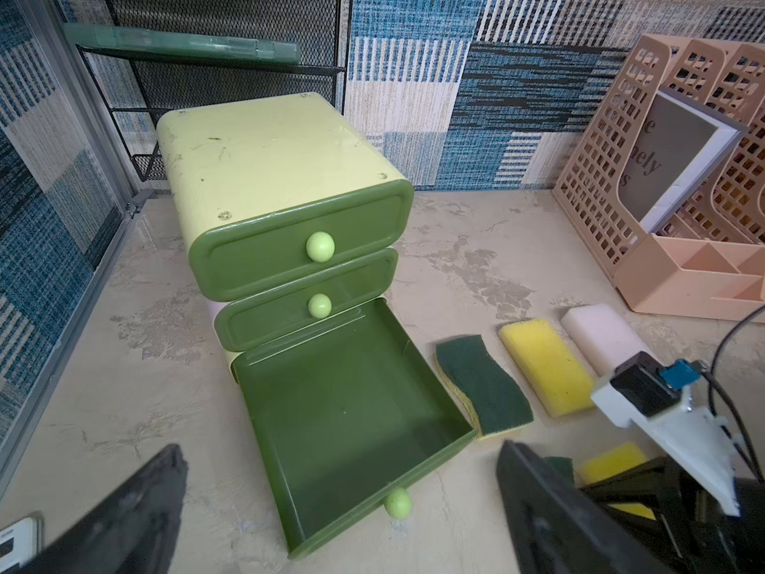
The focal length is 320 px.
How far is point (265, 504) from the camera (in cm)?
31.1
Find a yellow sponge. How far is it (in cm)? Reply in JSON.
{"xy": [561, 381], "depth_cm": 38.8}
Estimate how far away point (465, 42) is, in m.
0.534
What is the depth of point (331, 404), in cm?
37.3
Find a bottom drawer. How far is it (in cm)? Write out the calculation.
Location: (357, 419)
Edge pixels: (264, 461), (421, 354)
Apparent span = sqrt((421 - 264)**2 + (461 - 354)**2) = 190 px
True span ~ 20.9 cm
Depth = focal length * true span / apparent span = 320 * 20.9 / 190 = 35.2 cm
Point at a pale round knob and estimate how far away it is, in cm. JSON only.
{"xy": [319, 246], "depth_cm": 27.2}
